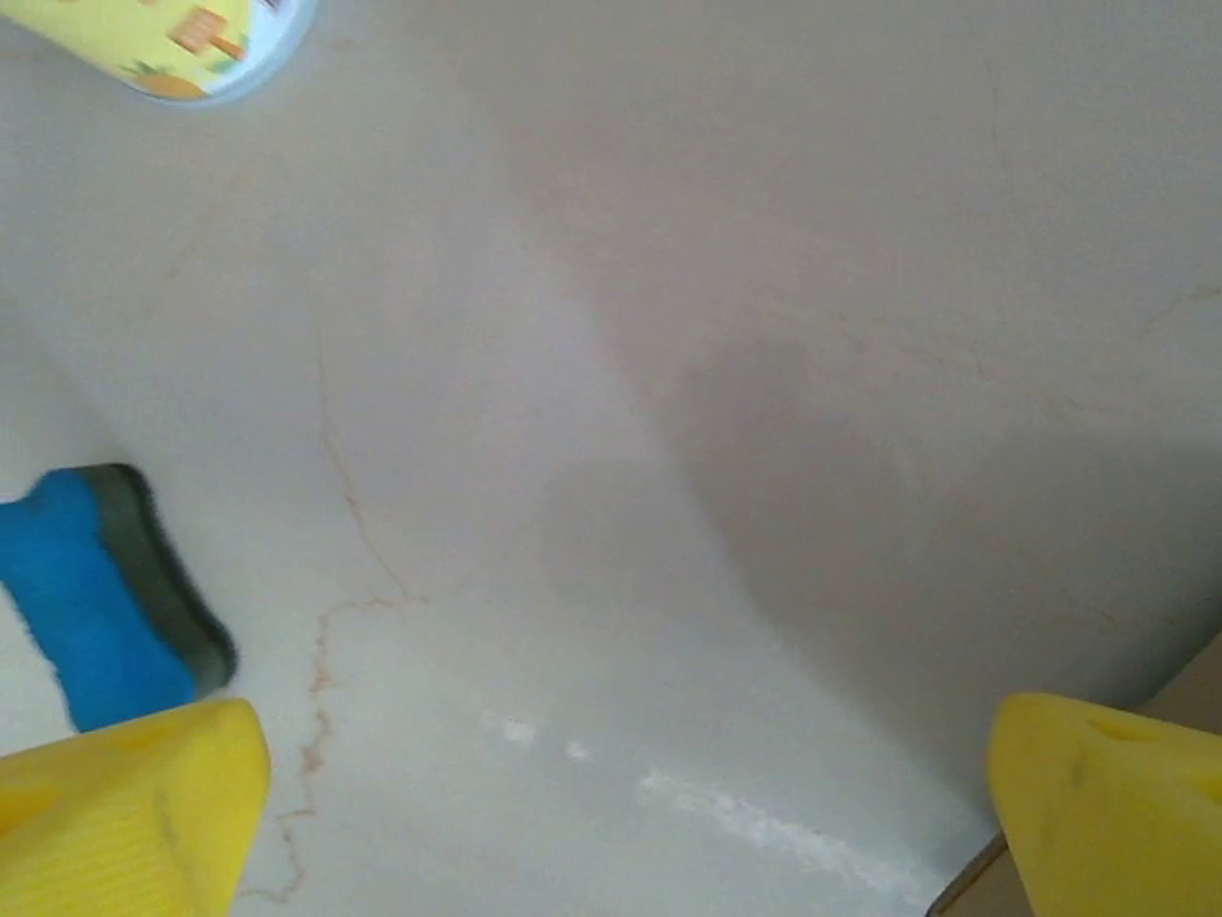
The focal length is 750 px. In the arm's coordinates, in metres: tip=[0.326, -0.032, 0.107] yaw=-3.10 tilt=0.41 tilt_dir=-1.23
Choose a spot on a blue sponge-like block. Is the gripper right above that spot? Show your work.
Blue sponge-like block: pixel (86, 612)
Where the gripper would land: (671, 580)
Offset right in the image ≈ -0.145 m
Offset up in the image ≈ -0.007 m
Image right, in the arm's axes = (cos(yaw), sin(yaw)) = (cos(-3.10), sin(-3.10)) = (-0.999, -0.042)
Image up, in the arm's axes = (-sin(yaw), cos(yaw)) = (0.042, -0.999)
Move = offset right · image right + offset up · image up = -0.145 · (-0.999, -0.042) + (-0.007) · (0.042, -0.999) = (0.145, 0.013) m
Target = tip + move = (0.326, -0.032) + (0.145, 0.013) = (0.471, -0.019) m
Length of the move = √(0.145² + 0.013²) = 0.146 m
Lined up (within 0.02 m)? 0.146 ≥ 0.02, so no
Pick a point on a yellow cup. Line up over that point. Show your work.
Yellow cup: pixel (193, 42)
Where the gripper would land: (671, 580)
Offset right in the image ≈ -0.104 m
Offset up in the image ≈ 0.125 m
Image right, in the arm's axes = (cos(yaw), sin(yaw)) = (cos(-3.10), sin(-3.10)) = (-0.999, -0.042)
Image up, in the arm's axes = (-sin(yaw), cos(yaw)) = (0.042, -0.999)
Move = offset right · image right + offset up · image up = -0.104 · (-0.999, -0.042) + 0.125 · (0.042, -0.999) = (0.109, -0.121) m
Target = tip + move = (0.326, -0.032) + (0.109, -0.121) = (0.435, -0.153) m
Length of the move = √(0.109² + (-0.121)²) = 0.163 m
Lined up already (within 0.02 m)? 0.163 ≥ 0.02, so no
